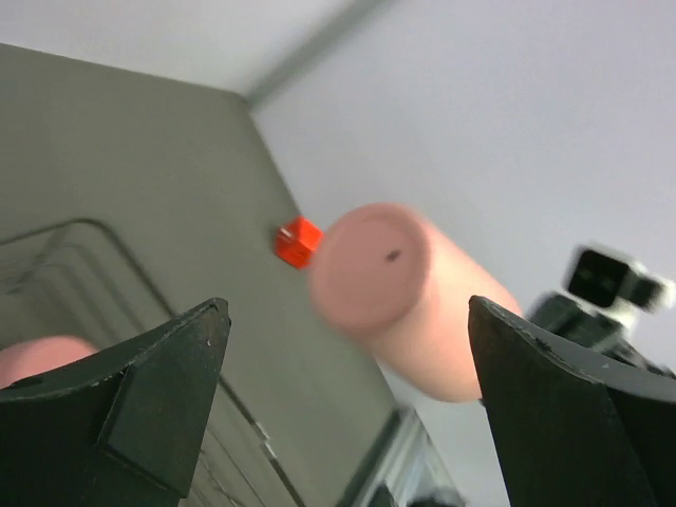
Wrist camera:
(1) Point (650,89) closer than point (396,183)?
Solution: yes
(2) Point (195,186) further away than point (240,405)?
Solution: yes
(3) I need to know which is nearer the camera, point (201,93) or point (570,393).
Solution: point (570,393)
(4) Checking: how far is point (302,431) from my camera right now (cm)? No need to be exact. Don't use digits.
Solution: fifty-nine centimetres
